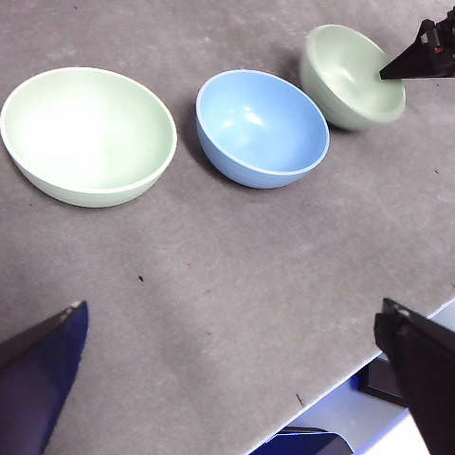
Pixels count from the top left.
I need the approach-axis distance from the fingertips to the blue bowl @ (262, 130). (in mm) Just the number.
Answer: 368
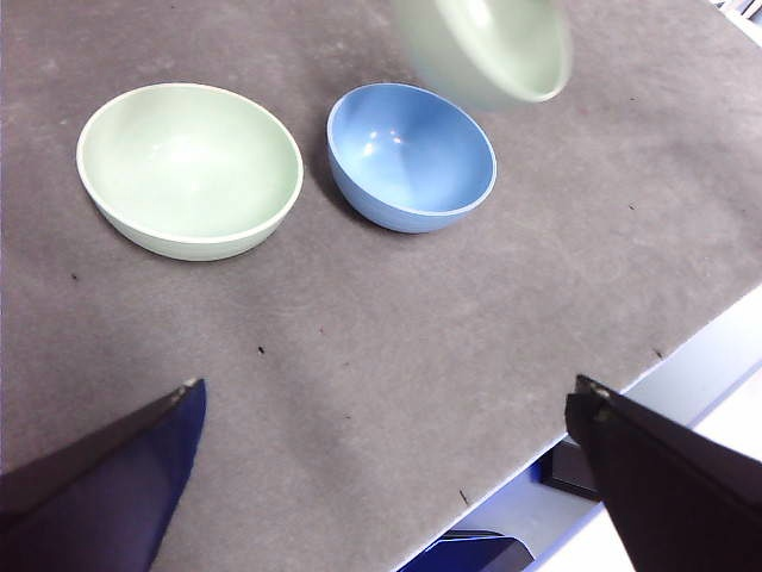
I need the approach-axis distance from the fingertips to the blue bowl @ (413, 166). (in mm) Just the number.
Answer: 363
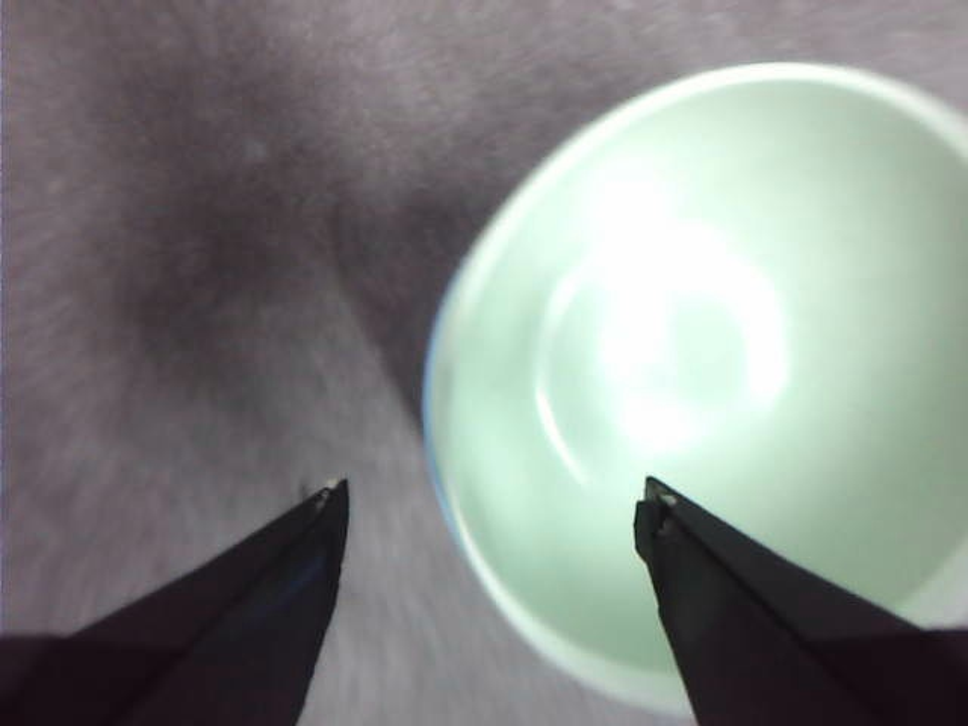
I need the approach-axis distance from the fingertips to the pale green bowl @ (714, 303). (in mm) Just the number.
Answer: 99
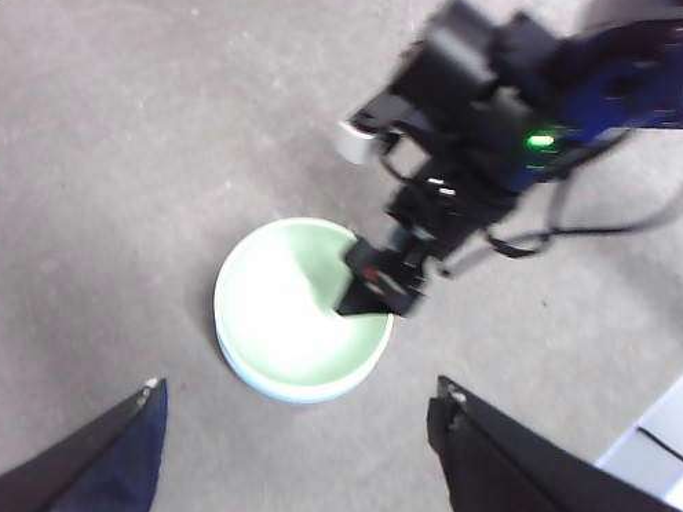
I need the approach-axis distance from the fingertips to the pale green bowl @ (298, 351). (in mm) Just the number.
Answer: 355
